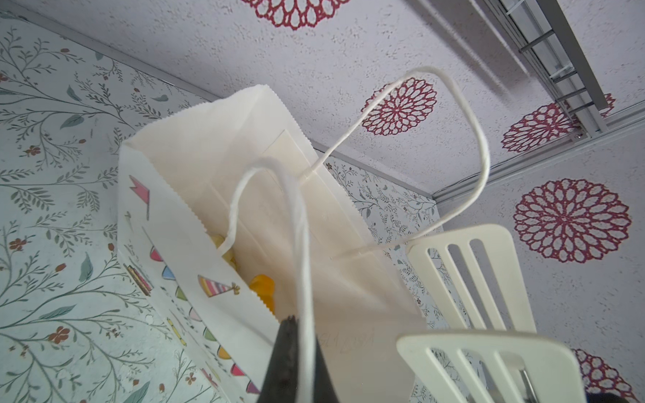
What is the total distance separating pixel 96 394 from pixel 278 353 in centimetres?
32.4

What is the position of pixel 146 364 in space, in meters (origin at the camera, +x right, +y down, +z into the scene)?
(-0.214, 0.185, 0.278)

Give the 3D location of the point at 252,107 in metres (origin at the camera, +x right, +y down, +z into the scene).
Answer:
(-0.056, -0.070, 0.185)

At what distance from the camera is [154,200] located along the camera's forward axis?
0.128m

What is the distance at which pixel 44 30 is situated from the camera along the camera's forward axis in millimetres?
320

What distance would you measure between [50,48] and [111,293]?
0.363m

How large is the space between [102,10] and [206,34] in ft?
0.529

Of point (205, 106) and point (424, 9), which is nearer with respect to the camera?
point (205, 106)

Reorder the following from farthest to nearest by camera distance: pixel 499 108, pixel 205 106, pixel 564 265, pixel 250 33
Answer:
pixel 564 265 → pixel 499 108 → pixel 250 33 → pixel 205 106

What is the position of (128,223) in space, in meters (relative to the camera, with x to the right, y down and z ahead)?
(-0.142, 0.015, 0.163)

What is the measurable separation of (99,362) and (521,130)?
3.148 ft

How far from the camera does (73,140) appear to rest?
0.300 metres

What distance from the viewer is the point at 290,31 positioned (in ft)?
1.362

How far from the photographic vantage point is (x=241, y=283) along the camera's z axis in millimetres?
121

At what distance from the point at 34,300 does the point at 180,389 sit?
0.620ft

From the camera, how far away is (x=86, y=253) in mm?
273

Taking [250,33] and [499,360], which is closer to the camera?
[499,360]

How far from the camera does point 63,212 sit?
270mm

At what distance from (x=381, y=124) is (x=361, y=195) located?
0.179m

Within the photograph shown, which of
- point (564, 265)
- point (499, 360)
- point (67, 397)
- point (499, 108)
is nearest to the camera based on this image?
point (499, 360)

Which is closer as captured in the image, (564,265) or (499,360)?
(499,360)

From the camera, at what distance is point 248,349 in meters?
0.150

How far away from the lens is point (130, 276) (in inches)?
11.30
